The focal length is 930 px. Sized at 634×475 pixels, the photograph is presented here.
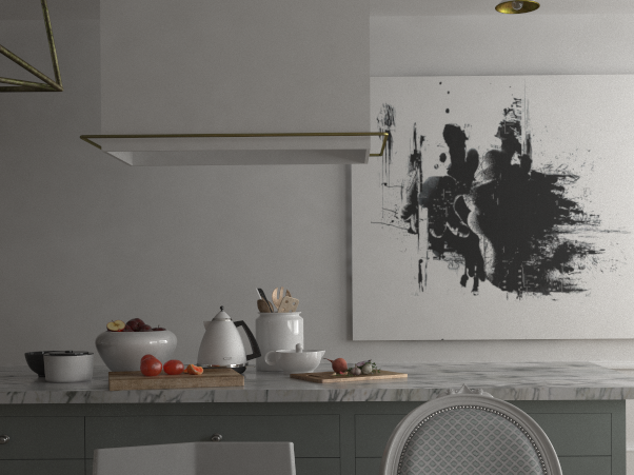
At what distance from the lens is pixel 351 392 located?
2.73 meters

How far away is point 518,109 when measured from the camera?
4674 mm

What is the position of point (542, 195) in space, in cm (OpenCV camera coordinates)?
(113, -21, 465)

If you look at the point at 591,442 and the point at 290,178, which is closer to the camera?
the point at 591,442

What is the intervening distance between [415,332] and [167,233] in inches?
52.8

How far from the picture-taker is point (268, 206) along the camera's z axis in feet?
15.5

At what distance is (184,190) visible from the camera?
475cm

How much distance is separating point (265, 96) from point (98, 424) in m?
1.20

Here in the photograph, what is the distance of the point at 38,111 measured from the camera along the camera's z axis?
15.7 ft

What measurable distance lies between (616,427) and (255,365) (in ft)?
4.46

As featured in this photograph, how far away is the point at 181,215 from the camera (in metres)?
4.74

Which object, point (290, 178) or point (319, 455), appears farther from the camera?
point (290, 178)

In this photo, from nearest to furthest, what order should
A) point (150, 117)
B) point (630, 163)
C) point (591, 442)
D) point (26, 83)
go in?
1. point (26, 83)
2. point (591, 442)
3. point (150, 117)
4. point (630, 163)

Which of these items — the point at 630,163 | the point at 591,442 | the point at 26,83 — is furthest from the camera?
the point at 630,163

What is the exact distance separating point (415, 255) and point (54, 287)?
183 cm

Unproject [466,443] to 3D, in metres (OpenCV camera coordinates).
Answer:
(0.29, 0.40, 1.79)

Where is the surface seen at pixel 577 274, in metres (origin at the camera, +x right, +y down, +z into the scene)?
(1.30, 0.18, 4.62)

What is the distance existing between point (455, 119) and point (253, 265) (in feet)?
4.10

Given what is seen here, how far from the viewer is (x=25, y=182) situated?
15.7 feet

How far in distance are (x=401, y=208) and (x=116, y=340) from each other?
6.54 ft

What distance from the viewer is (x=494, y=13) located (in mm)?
4707

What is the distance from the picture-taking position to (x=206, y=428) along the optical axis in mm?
2835
